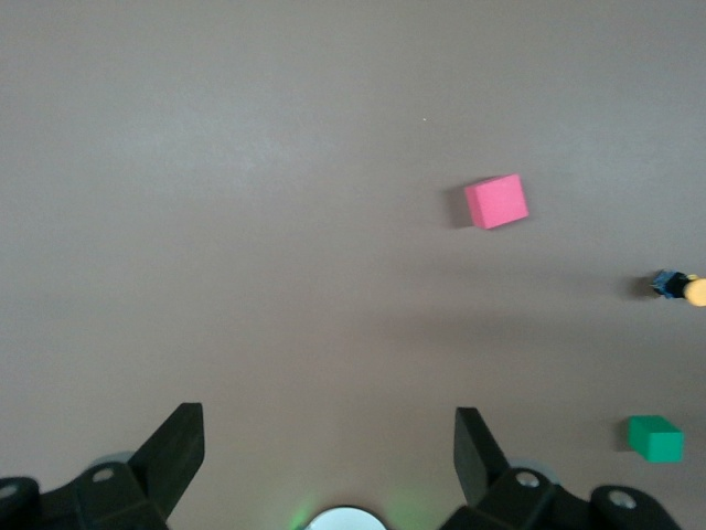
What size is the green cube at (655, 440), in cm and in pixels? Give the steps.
True span ≈ 6.8 cm
Opposite edges: (655, 416), (655, 462)
Span in the image = 462 - 416 = 46 px
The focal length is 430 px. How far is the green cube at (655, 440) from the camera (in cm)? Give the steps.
Distance = focal length * true span / span in the image = 430 * 6.8 / 46 = 63.6 cm
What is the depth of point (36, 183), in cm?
62.8
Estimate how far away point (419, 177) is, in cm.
62.5
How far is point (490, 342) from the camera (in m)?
0.667
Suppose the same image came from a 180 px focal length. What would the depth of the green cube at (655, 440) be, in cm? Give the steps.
Distance = focal length * true span / span in the image = 180 * 6.8 / 46 = 26.6 cm
